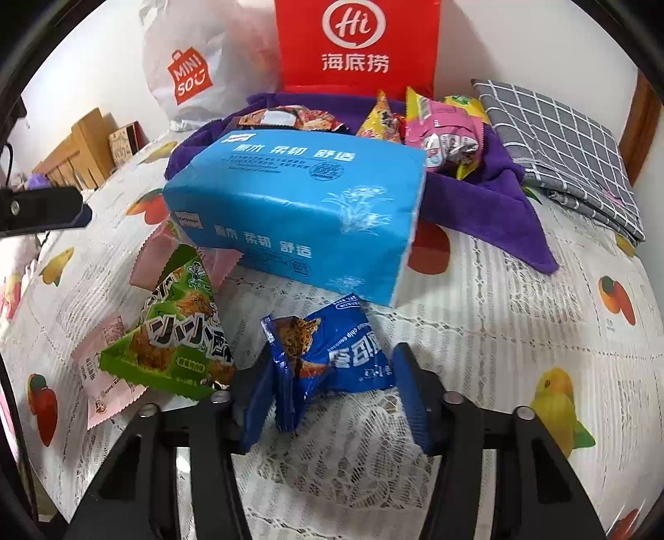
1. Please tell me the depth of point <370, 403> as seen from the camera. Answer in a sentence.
The photo places point <370, 403> at a depth of 110 millimeters.
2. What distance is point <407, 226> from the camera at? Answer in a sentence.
The distance from the camera to point <407, 226> is 101 millimeters.
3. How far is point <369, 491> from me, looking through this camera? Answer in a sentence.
Point <369, 491> has a depth from the camera of 84 millimeters.
